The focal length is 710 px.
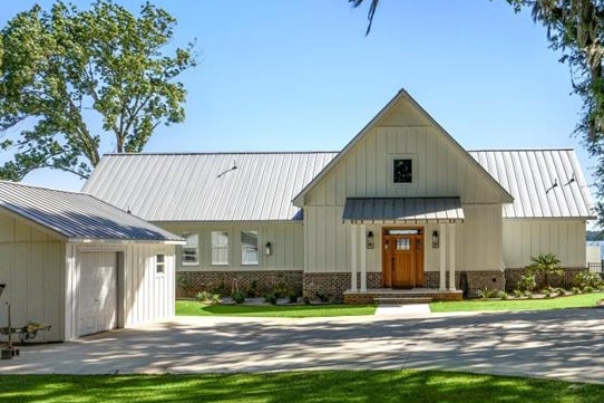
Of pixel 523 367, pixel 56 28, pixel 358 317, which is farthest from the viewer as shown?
pixel 56 28

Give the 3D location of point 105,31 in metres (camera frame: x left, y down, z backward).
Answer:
(10.32, -8.99, -41.53)

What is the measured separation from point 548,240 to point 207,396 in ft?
65.7

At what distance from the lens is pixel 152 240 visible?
19024 millimetres

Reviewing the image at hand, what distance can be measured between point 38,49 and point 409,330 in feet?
104

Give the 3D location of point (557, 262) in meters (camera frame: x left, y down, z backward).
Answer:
(-9.57, 2.28, -25.52)

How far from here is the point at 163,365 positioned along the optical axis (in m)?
11.6

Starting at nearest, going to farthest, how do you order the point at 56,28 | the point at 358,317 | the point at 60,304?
the point at 60,304 → the point at 358,317 → the point at 56,28

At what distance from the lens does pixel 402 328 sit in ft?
51.4

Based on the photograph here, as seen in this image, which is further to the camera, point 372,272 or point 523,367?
point 372,272

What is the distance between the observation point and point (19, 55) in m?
40.6

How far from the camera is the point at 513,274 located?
2556 centimetres

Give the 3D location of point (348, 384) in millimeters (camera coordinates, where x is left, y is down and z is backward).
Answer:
(-612, 2382, -9119)

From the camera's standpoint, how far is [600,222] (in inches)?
752

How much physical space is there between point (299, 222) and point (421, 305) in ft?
24.1

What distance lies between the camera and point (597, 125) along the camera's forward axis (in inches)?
717

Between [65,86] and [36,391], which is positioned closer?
[36,391]

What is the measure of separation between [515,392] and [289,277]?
795 inches

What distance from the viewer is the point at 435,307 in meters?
21.3

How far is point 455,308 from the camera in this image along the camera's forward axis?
68.3 feet

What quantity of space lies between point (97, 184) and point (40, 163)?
1248 centimetres

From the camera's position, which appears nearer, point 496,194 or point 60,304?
point 60,304

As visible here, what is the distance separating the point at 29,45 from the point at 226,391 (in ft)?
116
